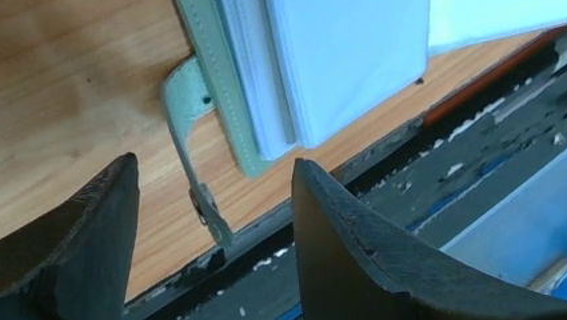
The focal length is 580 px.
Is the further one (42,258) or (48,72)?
(48,72)

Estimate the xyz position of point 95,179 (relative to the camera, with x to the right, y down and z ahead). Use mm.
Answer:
(-42, 4, 124)

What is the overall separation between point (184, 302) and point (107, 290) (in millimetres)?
148

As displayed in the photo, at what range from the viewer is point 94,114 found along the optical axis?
0.483 feet

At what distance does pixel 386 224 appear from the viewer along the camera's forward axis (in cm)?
10.7

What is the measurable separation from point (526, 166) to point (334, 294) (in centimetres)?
34.6

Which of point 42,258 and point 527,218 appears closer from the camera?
point 42,258

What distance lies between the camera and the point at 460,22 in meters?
0.209

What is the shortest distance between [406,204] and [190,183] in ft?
0.542

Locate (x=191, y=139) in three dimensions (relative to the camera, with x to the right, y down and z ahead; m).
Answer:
(-0.029, -0.007, 0.178)

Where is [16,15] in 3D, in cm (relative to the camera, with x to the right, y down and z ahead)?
(-5.7, -3.1, 11.6)

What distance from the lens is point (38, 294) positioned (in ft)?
0.216

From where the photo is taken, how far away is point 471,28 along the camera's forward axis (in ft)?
0.695

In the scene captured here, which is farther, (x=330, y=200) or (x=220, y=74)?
(x=220, y=74)

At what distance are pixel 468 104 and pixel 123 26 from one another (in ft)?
0.728

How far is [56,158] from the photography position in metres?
0.148

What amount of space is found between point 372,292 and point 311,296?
0.044 m

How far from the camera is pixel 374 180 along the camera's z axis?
11.27 inches

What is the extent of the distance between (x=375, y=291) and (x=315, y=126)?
0.120 metres

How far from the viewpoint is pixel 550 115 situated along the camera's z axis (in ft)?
1.232

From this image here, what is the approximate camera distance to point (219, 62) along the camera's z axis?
0.157 metres

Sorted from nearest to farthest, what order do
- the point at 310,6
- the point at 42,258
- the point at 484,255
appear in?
the point at 42,258, the point at 310,6, the point at 484,255

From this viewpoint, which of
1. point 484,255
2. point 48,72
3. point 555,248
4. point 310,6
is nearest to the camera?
point 48,72
